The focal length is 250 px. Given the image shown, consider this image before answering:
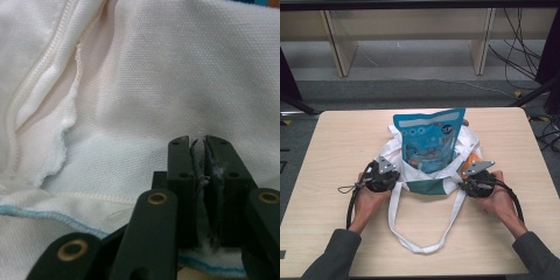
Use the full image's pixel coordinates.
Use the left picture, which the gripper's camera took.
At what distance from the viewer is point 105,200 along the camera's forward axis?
0.470 feet

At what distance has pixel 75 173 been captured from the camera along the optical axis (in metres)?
0.163

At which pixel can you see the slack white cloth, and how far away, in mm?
[233,75], 117 mm

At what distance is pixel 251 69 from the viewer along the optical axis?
11.2 cm

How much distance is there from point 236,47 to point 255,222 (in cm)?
7.8

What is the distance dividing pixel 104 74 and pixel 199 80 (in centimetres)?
6.5

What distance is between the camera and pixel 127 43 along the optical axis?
13.8 cm

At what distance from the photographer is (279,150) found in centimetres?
13.0

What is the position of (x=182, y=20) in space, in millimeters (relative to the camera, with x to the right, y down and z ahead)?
(19, -54, 113)

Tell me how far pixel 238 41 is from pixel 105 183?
4.06 inches

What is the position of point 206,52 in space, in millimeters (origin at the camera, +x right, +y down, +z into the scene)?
(32, -41, 116)

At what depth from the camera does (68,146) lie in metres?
0.175

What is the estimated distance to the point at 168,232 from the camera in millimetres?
63

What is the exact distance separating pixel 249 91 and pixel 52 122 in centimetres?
13.0

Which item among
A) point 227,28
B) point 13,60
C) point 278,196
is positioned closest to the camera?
point 278,196

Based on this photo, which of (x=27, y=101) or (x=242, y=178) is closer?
(x=242, y=178)

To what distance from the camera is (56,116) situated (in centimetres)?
18.3

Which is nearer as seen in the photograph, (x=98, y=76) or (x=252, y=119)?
(x=252, y=119)
